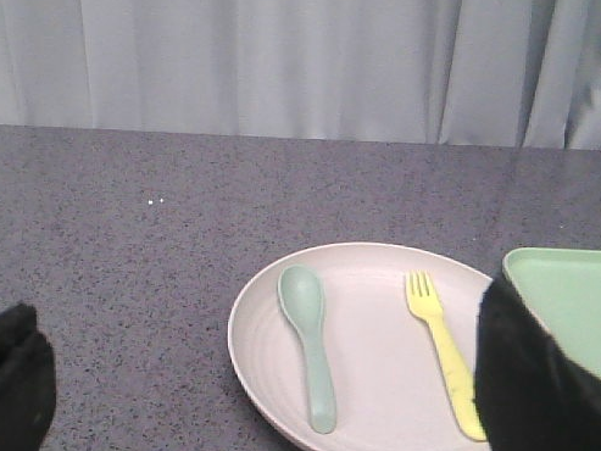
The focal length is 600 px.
What's the z-distance of pixel 35,118 from the camera? A rough figure will do. Answer: Maybe 0.74 m.
what's the real distance pixel 556,165 to pixel 122,37
A rough figure will do. Answer: Roughly 0.54 m in a straight line.
Which object, pixel 59,356 or pixel 122,37, has more distance to the camera? Answer: Pixel 122,37, I'd say.
If I'm looking through this camera, how far away is pixel 556,165? A rough figure will do. Answer: Looks like 0.74 m.
